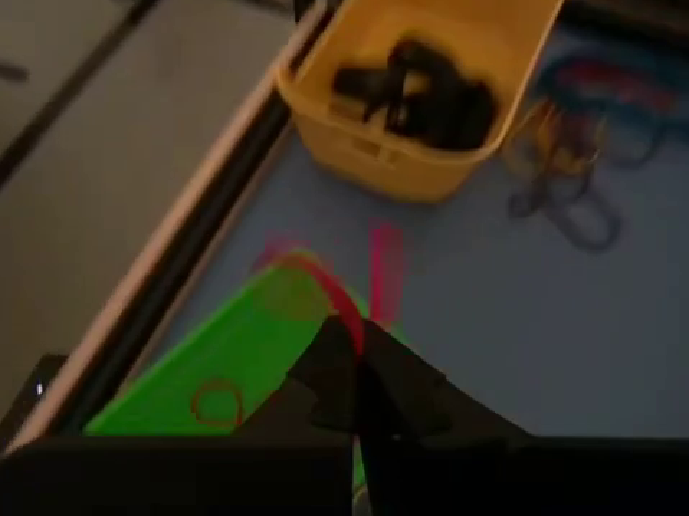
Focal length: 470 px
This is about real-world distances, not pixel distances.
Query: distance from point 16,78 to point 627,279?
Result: Approximately 178.4 cm.
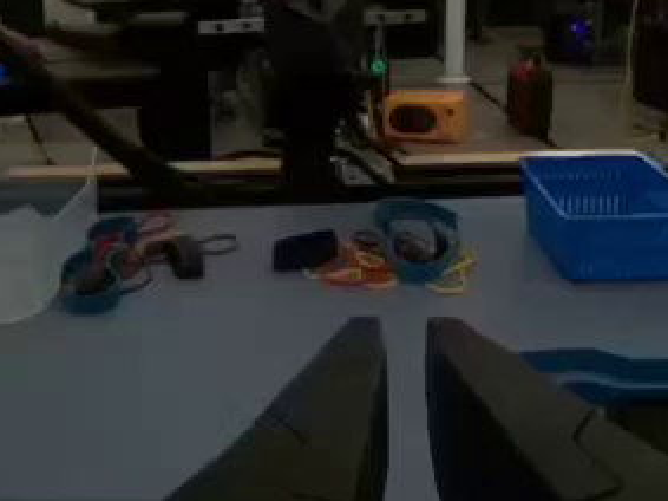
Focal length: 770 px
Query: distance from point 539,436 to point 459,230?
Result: Approximately 60.7 cm.
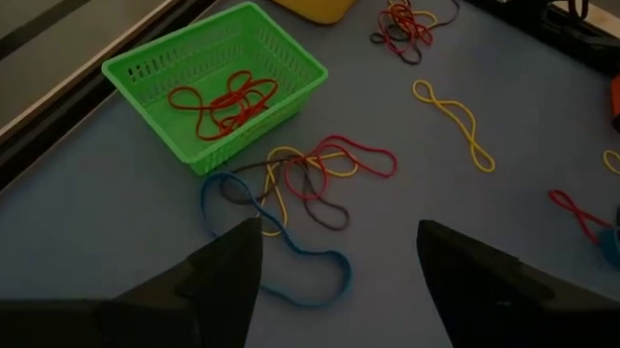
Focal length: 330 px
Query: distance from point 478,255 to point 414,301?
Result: Approximately 22.8 cm.
